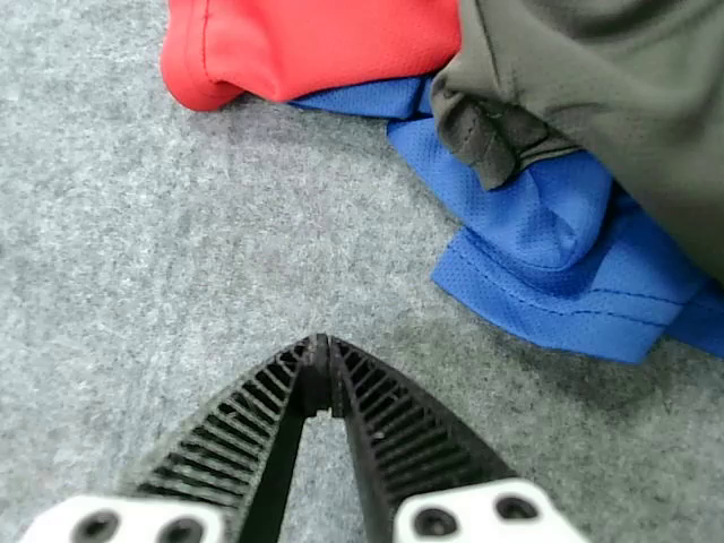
**From this vantage point, how far off is the spot at pixel column 335, row 125 (inches)? Digits only.**
6.3

**How far does the camera sit from the spot at pixel column 391, row 346 (inches)? Digits only.**
5.6

**Between the spot at pixel column 335, row 125 and the spot at pixel column 412, row 57, what's the distance (inches)? Digits only.**
1.4

**i need the depth for the spot at pixel column 197, row 326
(Unit: inches) Digits only.**
5.9

